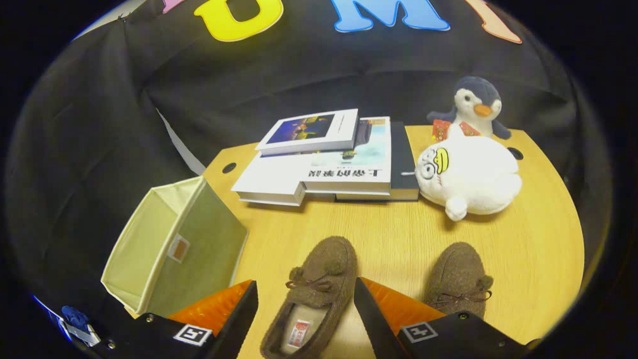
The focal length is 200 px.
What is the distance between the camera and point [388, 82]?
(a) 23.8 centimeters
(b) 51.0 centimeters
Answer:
(b) 51.0 centimeters
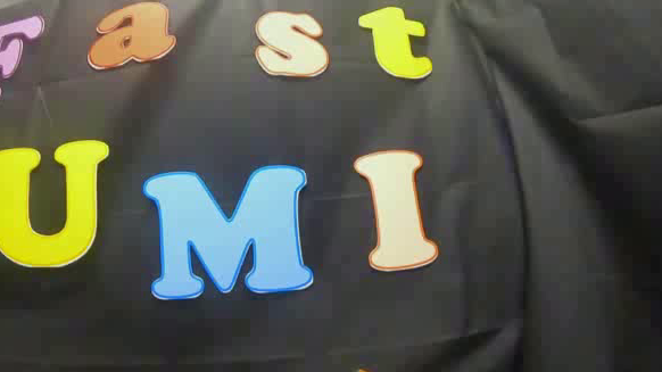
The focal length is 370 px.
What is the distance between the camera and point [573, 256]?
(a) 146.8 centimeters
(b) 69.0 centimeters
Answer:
(b) 69.0 centimeters
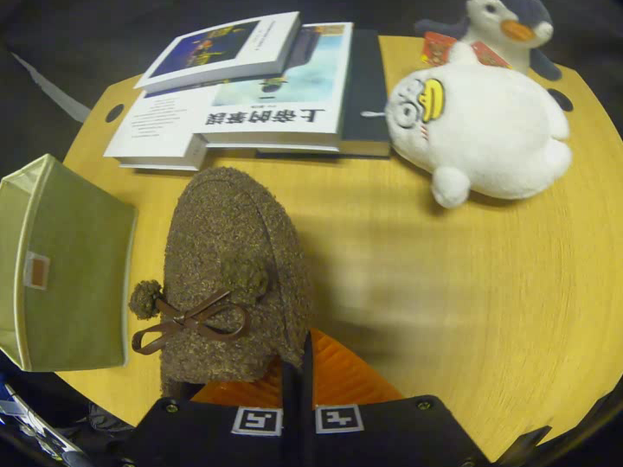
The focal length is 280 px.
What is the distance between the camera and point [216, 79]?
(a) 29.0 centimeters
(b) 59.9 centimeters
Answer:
(a) 29.0 centimeters
